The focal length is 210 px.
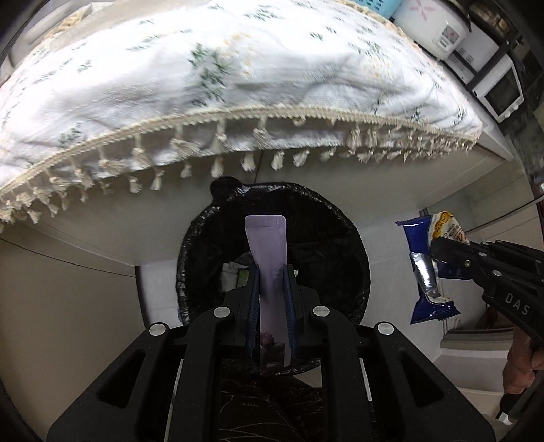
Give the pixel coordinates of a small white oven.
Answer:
(500, 91)

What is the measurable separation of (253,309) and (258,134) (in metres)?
0.125

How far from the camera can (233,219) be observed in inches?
12.98

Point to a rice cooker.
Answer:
(432, 24)

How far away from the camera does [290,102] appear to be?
0.129m

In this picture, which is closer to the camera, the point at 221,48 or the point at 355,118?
the point at 221,48

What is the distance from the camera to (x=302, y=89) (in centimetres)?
12.0

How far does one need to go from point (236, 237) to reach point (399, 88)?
35.1cm

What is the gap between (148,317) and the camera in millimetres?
706

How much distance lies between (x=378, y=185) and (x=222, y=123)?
427 millimetres

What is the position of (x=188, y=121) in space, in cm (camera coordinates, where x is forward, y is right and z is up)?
(11.9, -5.4, 6.8)

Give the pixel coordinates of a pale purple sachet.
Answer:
(268, 248)

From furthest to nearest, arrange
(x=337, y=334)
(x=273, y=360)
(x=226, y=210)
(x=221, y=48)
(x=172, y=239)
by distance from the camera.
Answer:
(x=172, y=239) > (x=226, y=210) > (x=273, y=360) > (x=221, y=48) > (x=337, y=334)

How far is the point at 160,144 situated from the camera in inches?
5.19

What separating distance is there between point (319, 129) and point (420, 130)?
133 millimetres

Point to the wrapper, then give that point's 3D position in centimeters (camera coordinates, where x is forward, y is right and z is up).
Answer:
[423,265], at (13.0, 12.1, -3.3)

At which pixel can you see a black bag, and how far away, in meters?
(326, 245), 0.361 meters

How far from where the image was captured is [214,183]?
278mm

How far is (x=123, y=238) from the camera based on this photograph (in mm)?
385

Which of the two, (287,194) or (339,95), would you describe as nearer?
(339,95)

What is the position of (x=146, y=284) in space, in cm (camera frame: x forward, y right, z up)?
(74.4, -51.8, -25.4)

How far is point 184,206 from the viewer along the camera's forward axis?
32.5 centimetres
